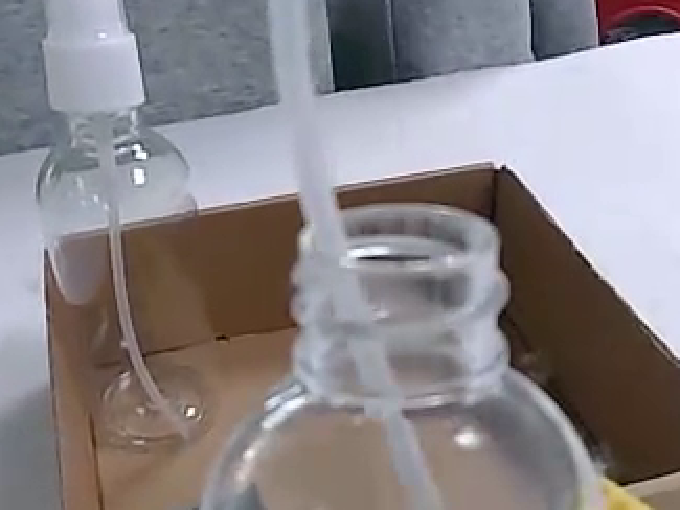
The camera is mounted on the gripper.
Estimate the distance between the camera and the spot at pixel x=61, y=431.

I'd say 24.9 cm.

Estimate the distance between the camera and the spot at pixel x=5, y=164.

I'd say 47.0 cm.

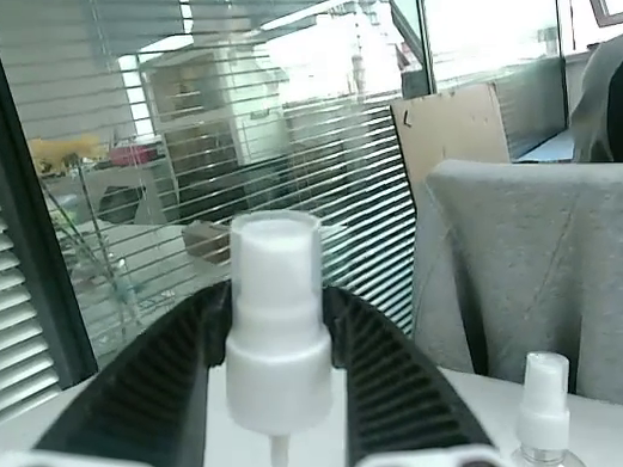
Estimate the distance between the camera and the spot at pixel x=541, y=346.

I'd say 51.1 cm.

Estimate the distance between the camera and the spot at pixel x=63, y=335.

I'd say 71.1 cm.

